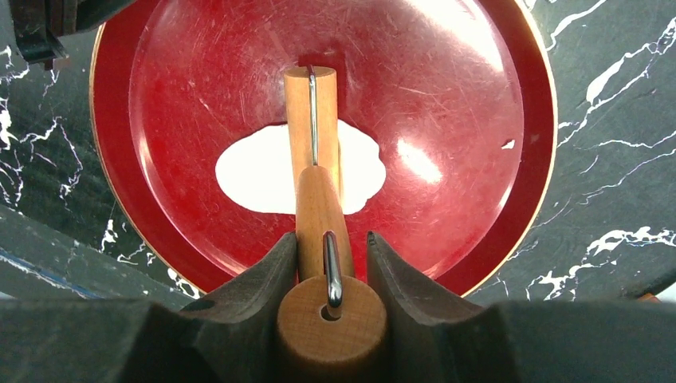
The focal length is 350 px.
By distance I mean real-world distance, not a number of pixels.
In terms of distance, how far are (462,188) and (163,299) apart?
0.307 meters

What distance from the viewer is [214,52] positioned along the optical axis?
0.222 m

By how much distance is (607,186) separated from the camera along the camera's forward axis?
0.241m

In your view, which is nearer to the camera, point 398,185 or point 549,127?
point 549,127

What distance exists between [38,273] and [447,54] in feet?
1.386

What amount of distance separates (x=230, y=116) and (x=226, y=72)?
30 mm

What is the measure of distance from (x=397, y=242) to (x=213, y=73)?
0.604ft

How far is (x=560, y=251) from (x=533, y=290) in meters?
0.043

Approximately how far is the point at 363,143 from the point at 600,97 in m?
0.151

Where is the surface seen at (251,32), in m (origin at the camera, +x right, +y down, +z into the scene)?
(-0.054, -0.101, 0.214)

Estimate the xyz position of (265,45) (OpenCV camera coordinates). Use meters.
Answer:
(-0.046, -0.094, 0.217)

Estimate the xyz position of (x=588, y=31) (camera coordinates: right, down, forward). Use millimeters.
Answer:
(145, -95, 198)

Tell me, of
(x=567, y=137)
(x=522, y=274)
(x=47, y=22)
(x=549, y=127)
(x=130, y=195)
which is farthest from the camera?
(x=522, y=274)

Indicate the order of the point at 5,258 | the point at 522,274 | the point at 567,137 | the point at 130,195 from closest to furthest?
the point at 567,137, the point at 130,195, the point at 522,274, the point at 5,258

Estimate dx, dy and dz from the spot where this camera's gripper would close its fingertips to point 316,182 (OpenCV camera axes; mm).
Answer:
(-3, -24, 28)

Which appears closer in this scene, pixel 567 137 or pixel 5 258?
pixel 567 137

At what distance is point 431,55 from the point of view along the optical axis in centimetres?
21.0

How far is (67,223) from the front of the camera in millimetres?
308

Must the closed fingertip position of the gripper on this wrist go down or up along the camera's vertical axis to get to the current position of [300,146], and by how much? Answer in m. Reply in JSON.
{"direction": "up", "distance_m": 0.046}

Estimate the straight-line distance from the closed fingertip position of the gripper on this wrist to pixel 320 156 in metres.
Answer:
0.070

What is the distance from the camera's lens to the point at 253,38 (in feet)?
0.708

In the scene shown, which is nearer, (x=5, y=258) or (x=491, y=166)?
(x=491, y=166)

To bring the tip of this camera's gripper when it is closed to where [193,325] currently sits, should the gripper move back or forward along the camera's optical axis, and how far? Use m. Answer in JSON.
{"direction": "back", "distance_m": 0.117}

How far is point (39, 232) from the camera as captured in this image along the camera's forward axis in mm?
318

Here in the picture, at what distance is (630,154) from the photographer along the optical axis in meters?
0.229

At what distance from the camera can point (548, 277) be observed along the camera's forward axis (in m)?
0.284

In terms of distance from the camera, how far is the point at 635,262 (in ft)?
0.882
